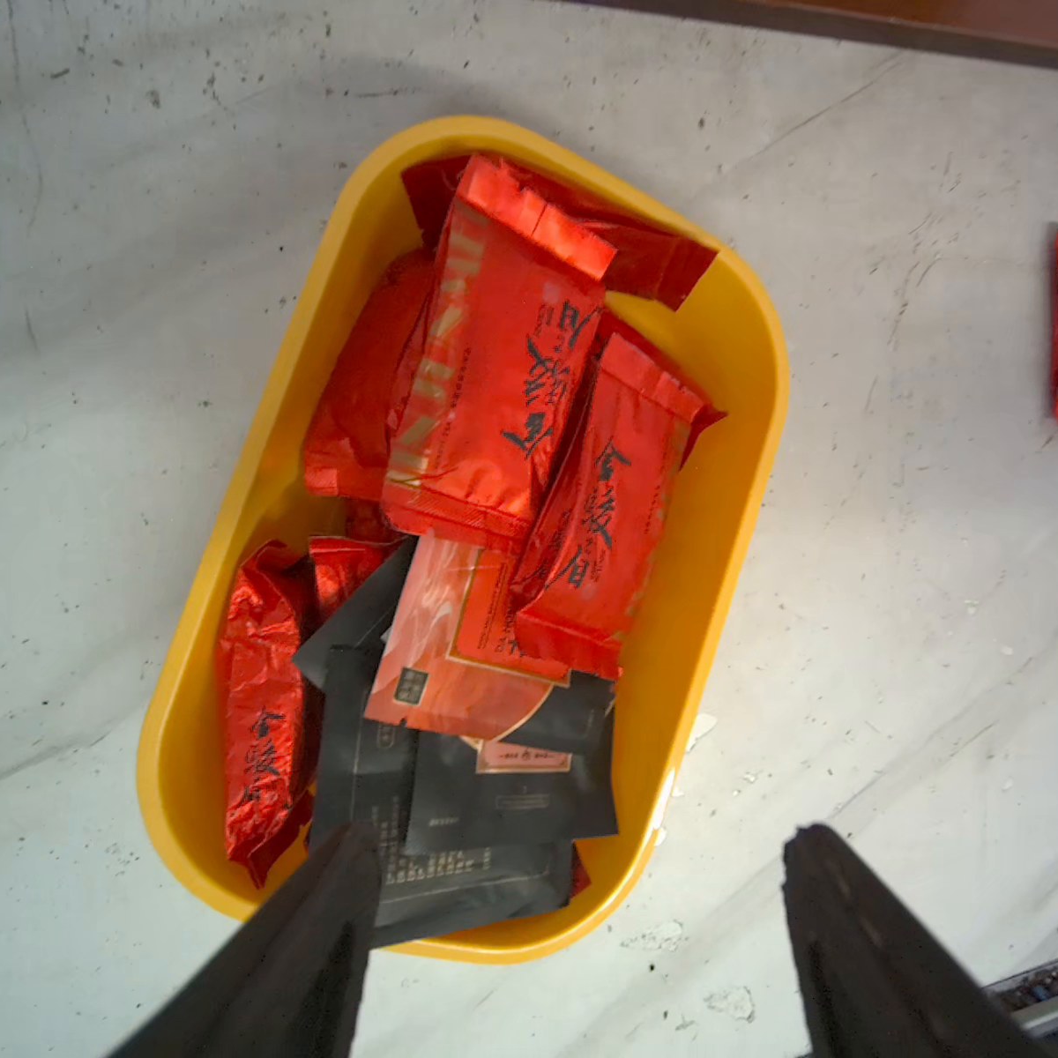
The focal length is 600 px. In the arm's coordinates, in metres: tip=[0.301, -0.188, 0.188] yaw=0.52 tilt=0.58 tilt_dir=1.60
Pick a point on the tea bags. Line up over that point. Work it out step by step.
Tea bags: at (518, 385)
Going straight down, the gripper lands at: (495, 696)
Error right in the image ≈ 0.005 m
Error up in the image ≈ 0.094 m
Image right, in the arm's axes = (cos(yaw), sin(yaw)) = (cos(0.52), sin(0.52)) = (0.868, 0.497)
Image up, in the arm's axes = (-sin(yaw), cos(yaw)) = (-0.497, 0.868)
Move = error right * image right + error up * image up = 0.005 * (0.868, 0.497) + 0.094 * (-0.497, 0.868) = (-0.042, 0.084) m
Goal = tip + move = (0.301, -0.188) + (-0.042, 0.084) = (0.259, -0.104) m
Length of the move = sqrt((-0.042)^2 + 0.084^2) = 0.094 m
Lined up already (within 0.02 m)? 0.094 >= 0.02, so no
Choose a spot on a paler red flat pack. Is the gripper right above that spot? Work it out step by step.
Paler red flat pack: at (457, 641)
Going straight down, the gripper lands at: (495, 696)
Error right in the image ≈ -0.012 m
Error up in the image ≈ 0.019 m
Image right, in the arm's axes = (cos(yaw), sin(yaw)) = (cos(0.52), sin(0.52)) = (0.868, 0.497)
Image up, in the arm's axes = (-sin(yaw), cos(yaw)) = (-0.497, 0.868)
Move = error right * image right + error up * image up = -0.012 * (0.868, 0.497) + 0.019 * (-0.497, 0.868) = (-0.020, 0.011) m
Goal = tip + move = (0.301, -0.188) + (-0.020, 0.011) = (0.281, -0.177) m
Length of the move = sqrt((-0.020)^2 + 0.011^2) = 0.023 m
Lined up (within 0.02 m)? 0.023 >= 0.02, so no
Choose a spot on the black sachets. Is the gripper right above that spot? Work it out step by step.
Black sachets: at (492, 804)
Going straight down, the gripper lands at: (495, 696)
Error right in the image ≈ -0.001 m
Error up in the image ≈ -0.033 m
Image right, in the arm's axes = (cos(yaw), sin(yaw)) = (cos(0.52), sin(0.52)) = (0.868, 0.497)
Image up, in the arm's axes = (-sin(yaw), cos(yaw)) = (-0.497, 0.868)
Move = error right * image right + error up * image up = -0.001 * (0.868, 0.497) + (-0.033) * (-0.497, 0.868) = (0.016, -0.029) m
Goal = tip + move = (0.301, -0.188) + (0.016, -0.029) = (0.317, -0.217) m
Length of the move = sqrt(0.016^2 + (-0.029)^2) = 0.033 m
Lined up (within 0.02 m)? 0.033 >= 0.02, so no
